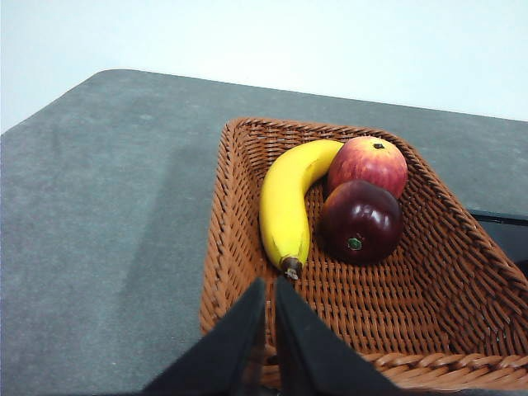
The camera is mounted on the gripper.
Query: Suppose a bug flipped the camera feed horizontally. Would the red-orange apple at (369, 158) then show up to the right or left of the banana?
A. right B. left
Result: B
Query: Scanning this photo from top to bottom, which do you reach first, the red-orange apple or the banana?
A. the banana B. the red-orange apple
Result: B
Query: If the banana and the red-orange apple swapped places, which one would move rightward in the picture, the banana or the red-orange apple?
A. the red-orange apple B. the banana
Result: B
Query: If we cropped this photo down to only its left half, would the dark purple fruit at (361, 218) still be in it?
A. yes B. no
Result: B
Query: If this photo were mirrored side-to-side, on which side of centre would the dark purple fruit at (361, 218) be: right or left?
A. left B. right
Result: A
